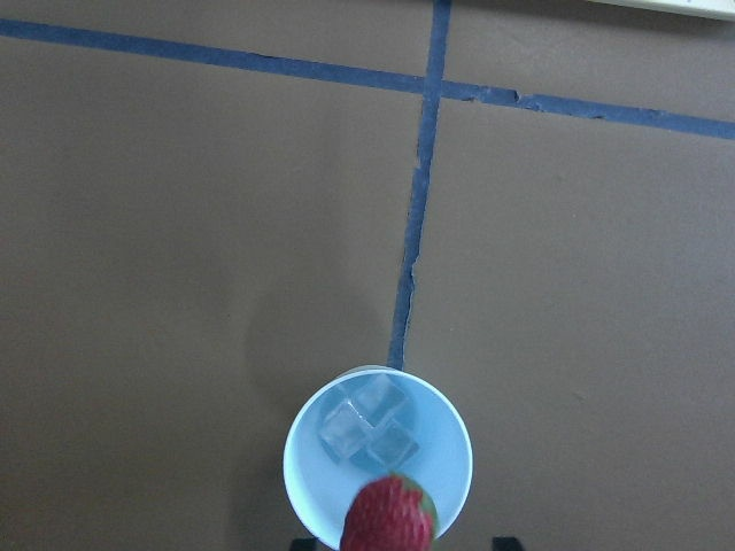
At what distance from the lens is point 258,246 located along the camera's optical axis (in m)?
0.301

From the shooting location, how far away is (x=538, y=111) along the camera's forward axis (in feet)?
1.006

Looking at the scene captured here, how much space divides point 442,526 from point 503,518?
10.0 centimetres

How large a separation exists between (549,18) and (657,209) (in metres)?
0.126

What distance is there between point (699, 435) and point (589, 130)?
188mm

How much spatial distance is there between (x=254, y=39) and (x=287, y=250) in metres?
0.121

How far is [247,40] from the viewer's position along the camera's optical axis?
11.90 inches

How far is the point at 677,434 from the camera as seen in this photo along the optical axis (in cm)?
30.7

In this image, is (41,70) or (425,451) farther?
(41,70)

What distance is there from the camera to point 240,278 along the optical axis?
301 mm

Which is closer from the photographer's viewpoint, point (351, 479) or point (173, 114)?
point (351, 479)

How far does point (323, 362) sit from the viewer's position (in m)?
0.301

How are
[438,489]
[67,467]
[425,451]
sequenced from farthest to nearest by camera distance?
[67,467] > [425,451] > [438,489]

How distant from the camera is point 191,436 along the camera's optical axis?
299 mm

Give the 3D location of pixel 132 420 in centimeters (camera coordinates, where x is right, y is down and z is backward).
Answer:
(-13.1, 7.9, -29.8)

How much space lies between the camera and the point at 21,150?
29.8cm

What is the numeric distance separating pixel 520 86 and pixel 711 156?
0.390ft

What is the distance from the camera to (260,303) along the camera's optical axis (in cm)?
30.1

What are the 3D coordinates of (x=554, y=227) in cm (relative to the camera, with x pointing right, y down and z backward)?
(10.6, -2.9, -30.6)

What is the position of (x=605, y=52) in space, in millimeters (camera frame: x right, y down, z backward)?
(137, -131, -308)

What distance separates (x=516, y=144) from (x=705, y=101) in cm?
11.5

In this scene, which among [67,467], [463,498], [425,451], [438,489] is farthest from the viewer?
[67,467]

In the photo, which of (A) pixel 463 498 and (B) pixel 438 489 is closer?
(A) pixel 463 498
